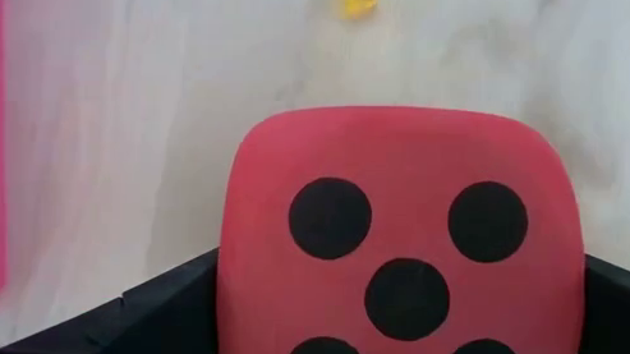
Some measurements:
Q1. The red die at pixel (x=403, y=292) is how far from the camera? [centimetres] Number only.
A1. 8.3

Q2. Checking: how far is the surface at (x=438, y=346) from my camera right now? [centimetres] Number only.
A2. 8.3

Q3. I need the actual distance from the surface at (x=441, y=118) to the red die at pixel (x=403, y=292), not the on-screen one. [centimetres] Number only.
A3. 3.7

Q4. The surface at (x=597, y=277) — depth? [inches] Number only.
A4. 3.2

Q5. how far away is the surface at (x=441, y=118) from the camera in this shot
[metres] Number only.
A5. 0.087

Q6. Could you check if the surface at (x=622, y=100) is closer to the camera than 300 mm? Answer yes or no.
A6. Yes.

